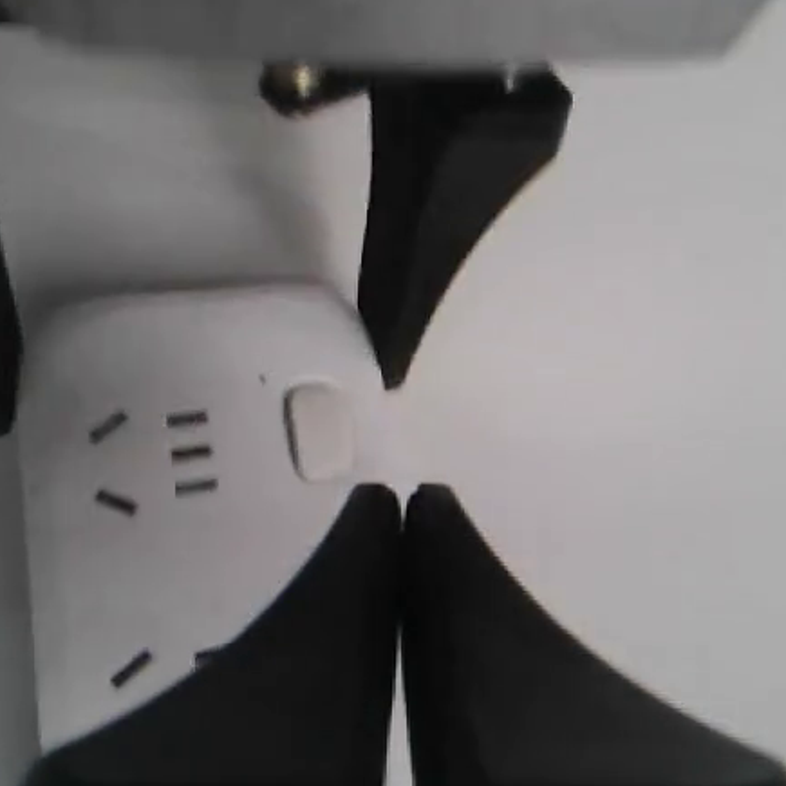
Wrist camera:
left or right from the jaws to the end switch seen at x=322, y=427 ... Left
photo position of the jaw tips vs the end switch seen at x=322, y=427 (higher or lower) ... Lower
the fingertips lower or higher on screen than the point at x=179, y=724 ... Higher
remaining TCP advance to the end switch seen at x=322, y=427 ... 61 mm
